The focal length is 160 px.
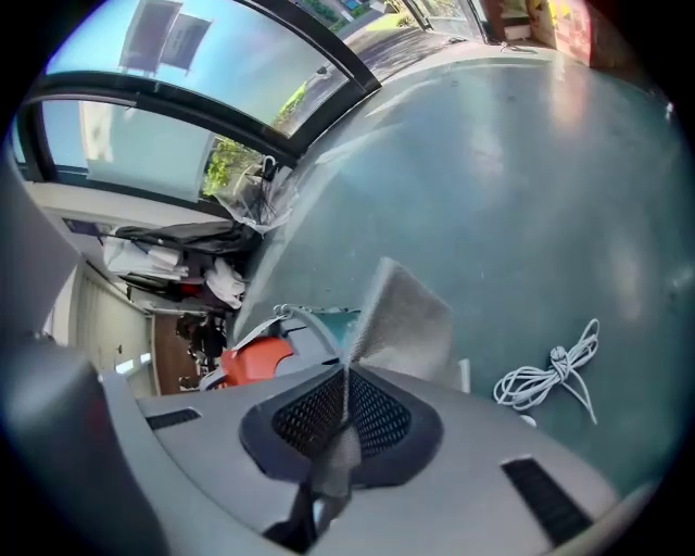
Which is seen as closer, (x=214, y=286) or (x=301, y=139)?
(x=301, y=139)

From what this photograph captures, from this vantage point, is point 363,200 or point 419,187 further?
point 363,200

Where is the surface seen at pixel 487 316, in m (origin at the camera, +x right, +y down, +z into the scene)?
(0.304, 0.074, 0.292)

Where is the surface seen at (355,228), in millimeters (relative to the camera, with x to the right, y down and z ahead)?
(28, -208, 604)

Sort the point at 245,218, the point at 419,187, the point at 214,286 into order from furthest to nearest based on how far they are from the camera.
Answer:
1. the point at 214,286
2. the point at 245,218
3. the point at 419,187

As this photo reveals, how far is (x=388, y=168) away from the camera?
0.53m

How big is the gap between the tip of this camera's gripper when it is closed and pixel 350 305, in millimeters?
470

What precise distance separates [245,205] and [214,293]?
2.921ft

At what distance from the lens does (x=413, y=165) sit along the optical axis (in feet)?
1.52

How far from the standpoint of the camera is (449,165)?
38.3 cm

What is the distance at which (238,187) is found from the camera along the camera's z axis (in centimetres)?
114.4

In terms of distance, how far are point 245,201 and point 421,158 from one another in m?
1.16

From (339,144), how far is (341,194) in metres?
0.38

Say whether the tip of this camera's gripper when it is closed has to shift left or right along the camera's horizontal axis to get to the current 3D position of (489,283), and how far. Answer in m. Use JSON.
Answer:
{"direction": "right", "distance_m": 0.322}

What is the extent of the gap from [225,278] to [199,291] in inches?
17.06

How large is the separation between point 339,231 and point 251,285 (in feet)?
3.44

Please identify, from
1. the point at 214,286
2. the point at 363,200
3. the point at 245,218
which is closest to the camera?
the point at 363,200

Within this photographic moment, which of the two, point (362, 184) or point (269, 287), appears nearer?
point (362, 184)

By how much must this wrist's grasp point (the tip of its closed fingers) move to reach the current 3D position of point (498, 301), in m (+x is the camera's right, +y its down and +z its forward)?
(0.335, -0.013, 0.174)

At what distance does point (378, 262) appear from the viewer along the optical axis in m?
0.52

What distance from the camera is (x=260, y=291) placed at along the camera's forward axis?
1146mm

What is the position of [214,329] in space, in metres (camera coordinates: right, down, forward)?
(-2.077, 0.723, 2.070)

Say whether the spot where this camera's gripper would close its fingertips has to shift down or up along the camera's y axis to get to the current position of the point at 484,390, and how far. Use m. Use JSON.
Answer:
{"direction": "down", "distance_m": 0.183}

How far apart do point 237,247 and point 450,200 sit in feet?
4.68

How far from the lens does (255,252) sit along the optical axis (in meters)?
1.30

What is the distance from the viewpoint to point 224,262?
4.325ft

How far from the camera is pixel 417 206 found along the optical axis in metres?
0.44
